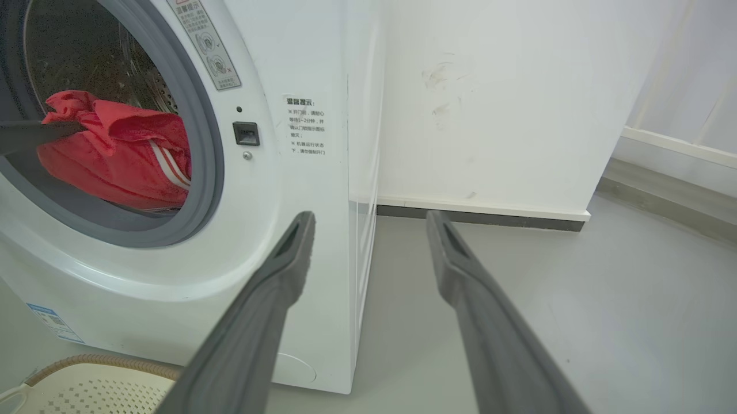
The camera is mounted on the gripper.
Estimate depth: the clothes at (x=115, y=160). 32.7 centimeters
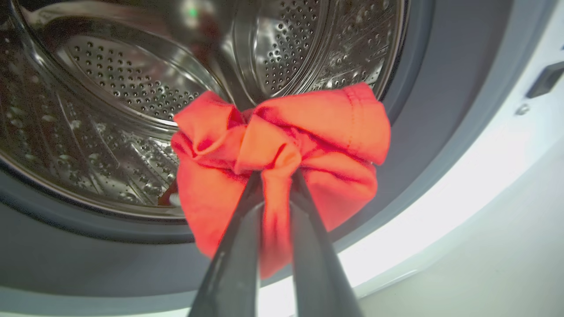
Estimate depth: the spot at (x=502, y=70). 12.2 centimeters
